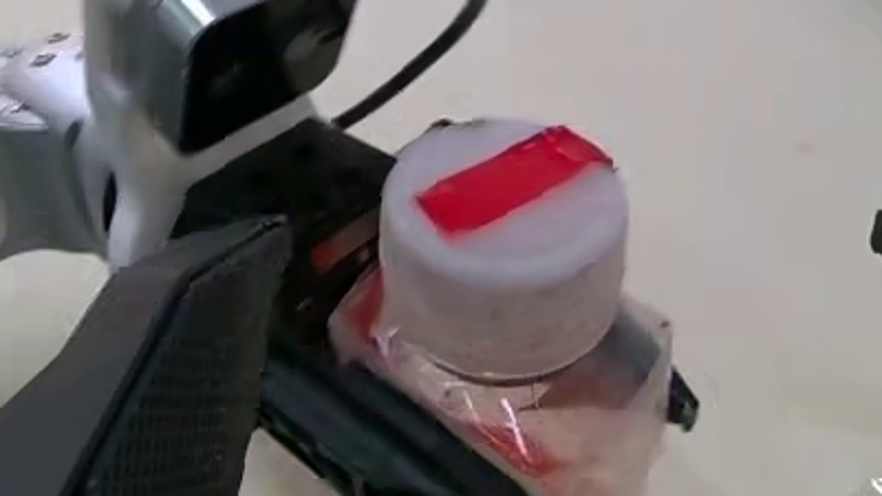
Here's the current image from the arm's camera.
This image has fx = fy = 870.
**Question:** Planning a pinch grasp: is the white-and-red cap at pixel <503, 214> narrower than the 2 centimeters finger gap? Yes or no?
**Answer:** no

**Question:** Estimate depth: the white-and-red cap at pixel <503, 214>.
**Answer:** Maybe 12.8 centimeters.

